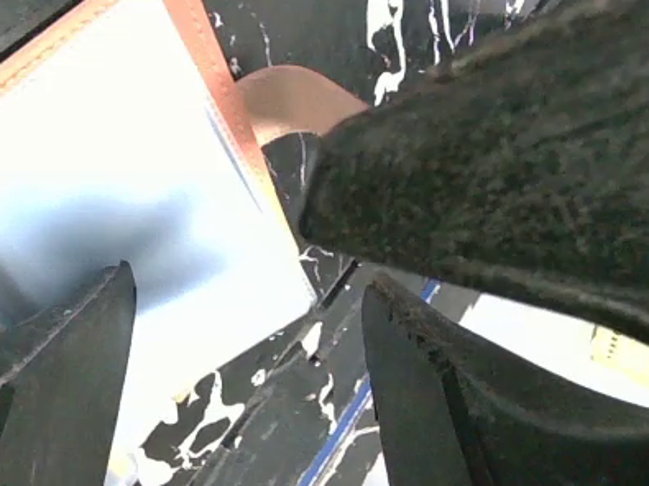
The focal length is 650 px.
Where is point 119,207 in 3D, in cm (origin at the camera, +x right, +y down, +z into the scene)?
(-4.4, -0.8, 13.5)

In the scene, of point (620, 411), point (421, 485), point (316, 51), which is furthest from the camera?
point (316, 51)

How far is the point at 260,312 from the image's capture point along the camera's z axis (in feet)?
0.585

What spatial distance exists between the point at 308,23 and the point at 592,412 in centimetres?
13.7

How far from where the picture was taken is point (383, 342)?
12.4cm

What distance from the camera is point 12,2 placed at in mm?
107

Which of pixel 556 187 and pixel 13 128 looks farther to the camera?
pixel 13 128

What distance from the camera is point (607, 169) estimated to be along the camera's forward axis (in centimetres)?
4.8

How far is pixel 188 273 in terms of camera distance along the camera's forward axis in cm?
15.6

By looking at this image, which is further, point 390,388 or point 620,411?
point 390,388

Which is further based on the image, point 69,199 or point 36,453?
point 69,199

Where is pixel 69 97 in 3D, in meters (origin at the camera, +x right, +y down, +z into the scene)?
(-0.049, -0.028, 0.119)

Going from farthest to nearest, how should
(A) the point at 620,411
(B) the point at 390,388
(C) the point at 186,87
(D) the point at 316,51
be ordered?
(D) the point at 316,51, (C) the point at 186,87, (B) the point at 390,388, (A) the point at 620,411

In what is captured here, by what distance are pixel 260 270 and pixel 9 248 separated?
0.071 m

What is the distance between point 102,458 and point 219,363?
0.191ft

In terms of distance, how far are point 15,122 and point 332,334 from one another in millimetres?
166

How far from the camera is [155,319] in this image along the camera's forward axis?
15.5 cm

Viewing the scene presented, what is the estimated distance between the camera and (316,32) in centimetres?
18.4

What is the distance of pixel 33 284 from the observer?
0.401ft

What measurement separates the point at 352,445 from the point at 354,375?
0.036 m

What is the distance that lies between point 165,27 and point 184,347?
0.081m

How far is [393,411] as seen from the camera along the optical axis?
0.384ft

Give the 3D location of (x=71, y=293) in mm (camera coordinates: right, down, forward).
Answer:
(-48, 10, 118)
